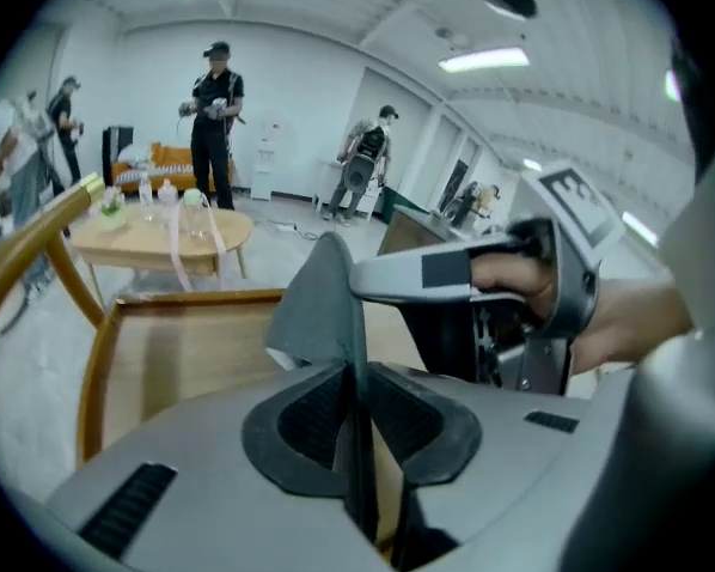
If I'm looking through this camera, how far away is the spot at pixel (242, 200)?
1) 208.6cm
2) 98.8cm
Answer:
1
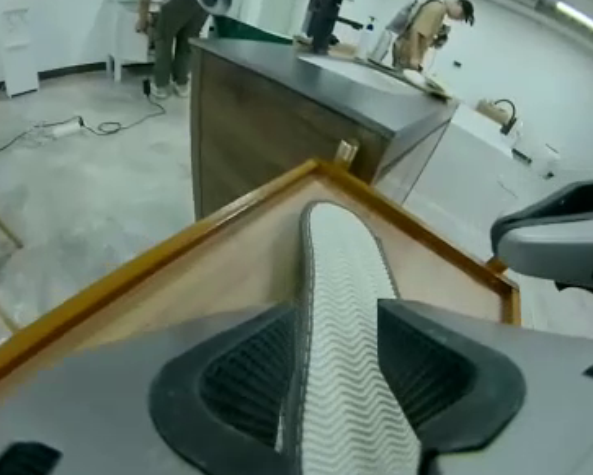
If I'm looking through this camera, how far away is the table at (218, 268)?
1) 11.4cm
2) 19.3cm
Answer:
2
